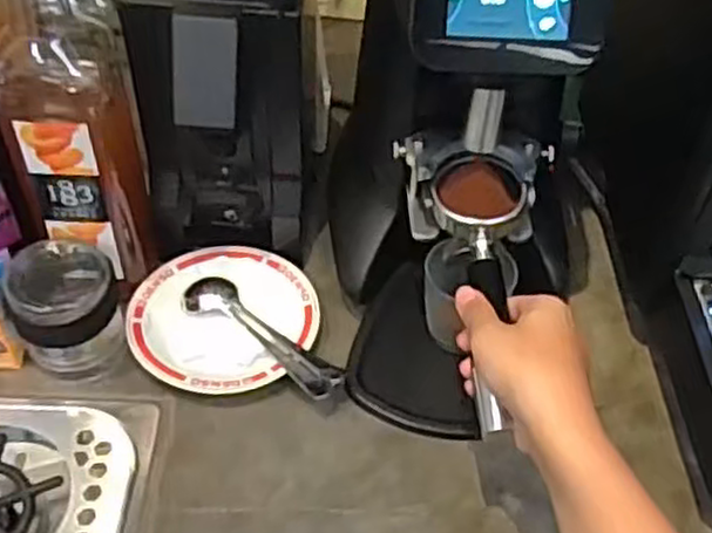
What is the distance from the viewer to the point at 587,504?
41.7cm

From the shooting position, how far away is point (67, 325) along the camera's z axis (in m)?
0.610

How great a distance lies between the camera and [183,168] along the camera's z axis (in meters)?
0.677

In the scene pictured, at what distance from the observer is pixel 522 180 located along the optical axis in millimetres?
590

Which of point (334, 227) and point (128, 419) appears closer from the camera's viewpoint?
point (128, 419)

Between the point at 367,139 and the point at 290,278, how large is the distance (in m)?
0.127

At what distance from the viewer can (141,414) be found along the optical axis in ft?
2.039

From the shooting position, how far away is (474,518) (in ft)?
1.870

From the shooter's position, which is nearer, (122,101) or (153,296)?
(122,101)

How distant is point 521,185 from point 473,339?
0.144 metres

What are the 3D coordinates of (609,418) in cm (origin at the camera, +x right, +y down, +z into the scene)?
(19.2, 11.5, 61.9)

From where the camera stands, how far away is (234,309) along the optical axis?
0.656 m

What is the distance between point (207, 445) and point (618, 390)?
0.314 meters

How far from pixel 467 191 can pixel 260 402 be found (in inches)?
8.49

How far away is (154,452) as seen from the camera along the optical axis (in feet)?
1.960

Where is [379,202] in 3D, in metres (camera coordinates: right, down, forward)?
(0.020, -0.050, 0.664)

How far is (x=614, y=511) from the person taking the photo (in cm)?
40.9

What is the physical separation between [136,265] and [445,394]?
26.1cm

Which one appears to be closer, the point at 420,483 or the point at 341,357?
the point at 420,483

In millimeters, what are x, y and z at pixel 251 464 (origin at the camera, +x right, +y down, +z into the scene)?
(-72, 139, 590)

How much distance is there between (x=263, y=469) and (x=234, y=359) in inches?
3.47
